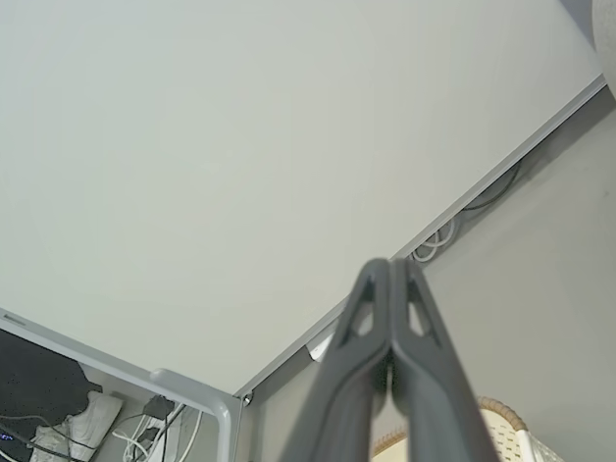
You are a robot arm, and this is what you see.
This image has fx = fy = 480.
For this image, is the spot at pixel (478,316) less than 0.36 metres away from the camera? no
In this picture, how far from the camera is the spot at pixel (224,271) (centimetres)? Close to 83.1 centimetres.
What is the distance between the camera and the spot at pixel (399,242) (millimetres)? I'd say 805 millimetres.
